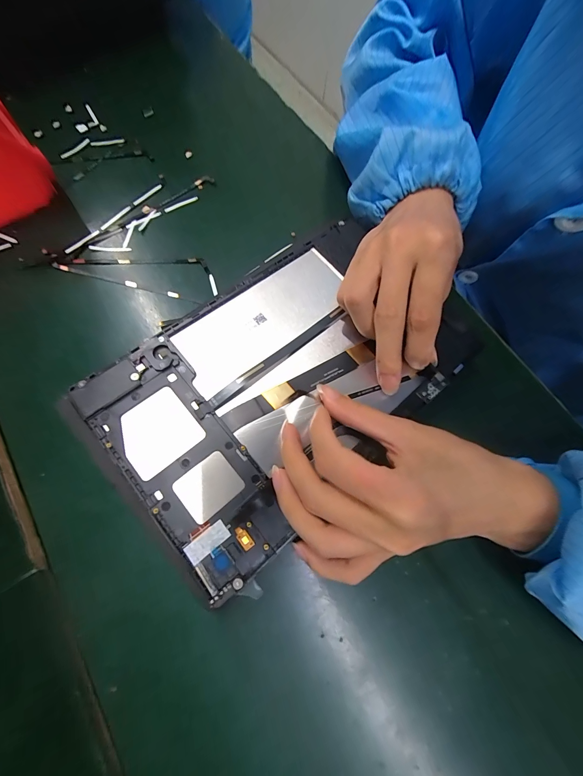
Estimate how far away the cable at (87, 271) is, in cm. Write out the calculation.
Edge pixels: (72, 260), (217, 296)
Real span ≈ 12.2 cm
Span in the image = √((217 - 72)² + (296 - 260)²) = 149 px
Focal length ≈ 300 px
Distance = focal length × real span / span in the image = 300 × 12.2 / 149 = 24.6 cm
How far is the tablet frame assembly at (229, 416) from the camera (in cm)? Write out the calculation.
Edge pixels: (171, 554), (463, 327)
Real span ≈ 24.6 cm
Span in the image = √((463 - 171)² + (554 - 327)²) = 370 px
Distance = focal length × real span / span in the image = 300 × 24.6 / 370 = 19.9 cm
